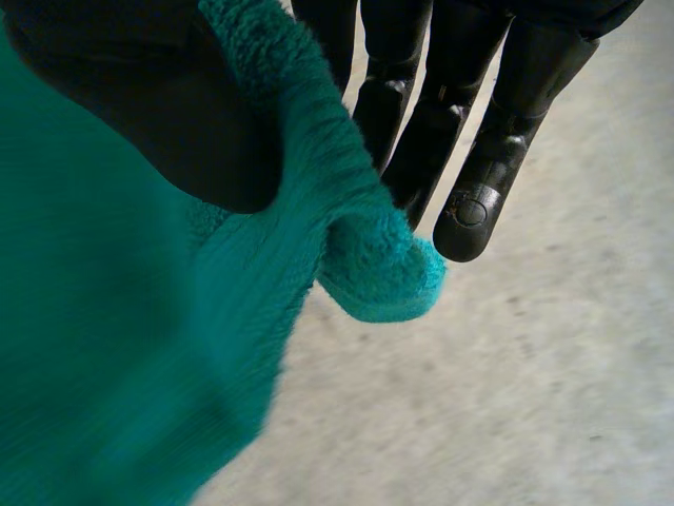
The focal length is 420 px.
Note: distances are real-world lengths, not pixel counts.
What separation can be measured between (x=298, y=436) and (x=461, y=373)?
0.254m

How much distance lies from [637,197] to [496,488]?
1.921 ft

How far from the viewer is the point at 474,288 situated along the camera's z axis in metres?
0.654

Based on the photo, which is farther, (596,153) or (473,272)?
(596,153)

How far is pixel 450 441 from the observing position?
0.588 m

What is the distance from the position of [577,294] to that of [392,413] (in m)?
0.382

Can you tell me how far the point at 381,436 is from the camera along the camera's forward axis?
567 mm

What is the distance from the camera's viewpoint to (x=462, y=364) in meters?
0.619

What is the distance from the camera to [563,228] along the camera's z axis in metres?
0.720

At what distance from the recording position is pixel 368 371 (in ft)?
1.916

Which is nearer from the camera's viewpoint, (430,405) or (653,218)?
(430,405)

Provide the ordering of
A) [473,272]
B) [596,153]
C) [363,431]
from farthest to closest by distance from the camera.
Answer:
[596,153] → [473,272] → [363,431]

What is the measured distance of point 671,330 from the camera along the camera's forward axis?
0.720 metres

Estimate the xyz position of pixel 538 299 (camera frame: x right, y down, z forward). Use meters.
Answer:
(0.336, 0.082, 0.675)

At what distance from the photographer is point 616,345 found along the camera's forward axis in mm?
688

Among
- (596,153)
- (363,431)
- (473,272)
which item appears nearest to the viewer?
(363,431)

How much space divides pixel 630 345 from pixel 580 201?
0.258m

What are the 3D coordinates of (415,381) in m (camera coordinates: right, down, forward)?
(0.118, 0.189, 0.596)

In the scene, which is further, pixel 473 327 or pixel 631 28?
pixel 631 28

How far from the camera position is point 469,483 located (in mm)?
579

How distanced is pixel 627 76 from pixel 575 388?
641 mm

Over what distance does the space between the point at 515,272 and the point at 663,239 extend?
0.334 metres

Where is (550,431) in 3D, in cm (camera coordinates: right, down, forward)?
(33.0, 27.7, 62.5)
